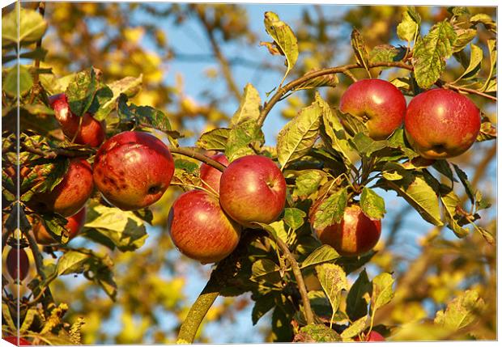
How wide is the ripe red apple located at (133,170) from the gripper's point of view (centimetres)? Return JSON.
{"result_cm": 7.1}
